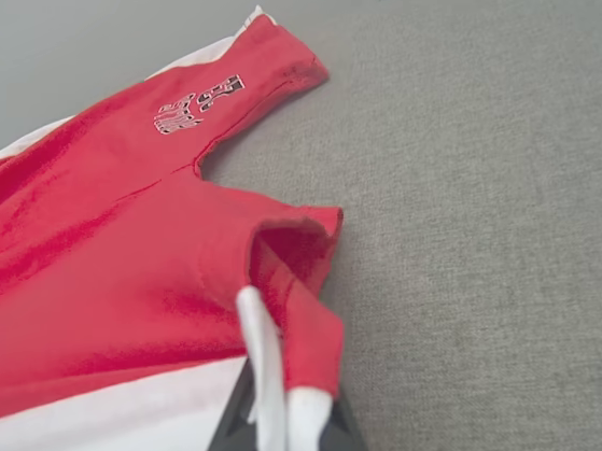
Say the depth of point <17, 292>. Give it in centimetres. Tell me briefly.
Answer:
It's 24.6 cm away.
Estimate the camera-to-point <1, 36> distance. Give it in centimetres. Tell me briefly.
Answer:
Close to 69.9 cm.
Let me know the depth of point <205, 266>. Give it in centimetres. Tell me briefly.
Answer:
The depth is 16.4 cm.
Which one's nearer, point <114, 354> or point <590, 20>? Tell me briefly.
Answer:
It's point <114, 354>.
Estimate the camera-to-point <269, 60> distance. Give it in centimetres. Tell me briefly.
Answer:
30.6 cm from the camera.
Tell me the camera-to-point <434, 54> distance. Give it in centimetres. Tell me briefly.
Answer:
It's about 27.7 cm away.
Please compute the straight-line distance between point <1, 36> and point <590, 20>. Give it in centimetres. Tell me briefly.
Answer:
Close to 69.5 cm.
